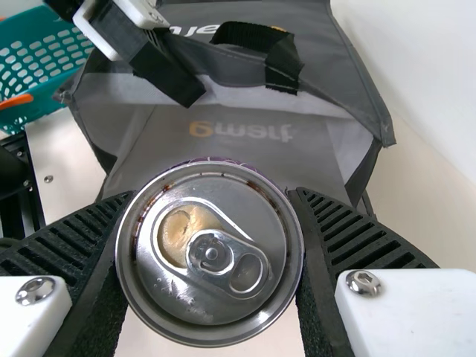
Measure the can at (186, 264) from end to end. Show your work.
Real size ≈ 5.5 cm
Edges: (125, 295), (293, 211)
Size in the image = sqrt((293 - 125)^2 + (295 - 211)^2) = 188 px
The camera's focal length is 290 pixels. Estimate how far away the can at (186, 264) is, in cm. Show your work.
Depth = focal length * real size / size in the image = 290 * 5.5 / 188 = 8.5 cm
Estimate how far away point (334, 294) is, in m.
0.069
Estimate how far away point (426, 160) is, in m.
0.463
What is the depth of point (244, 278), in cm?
8.5
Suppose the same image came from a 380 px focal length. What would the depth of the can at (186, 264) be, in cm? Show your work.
Depth = focal length * real size / size in the image = 380 * 5.5 / 188 = 11.1 cm
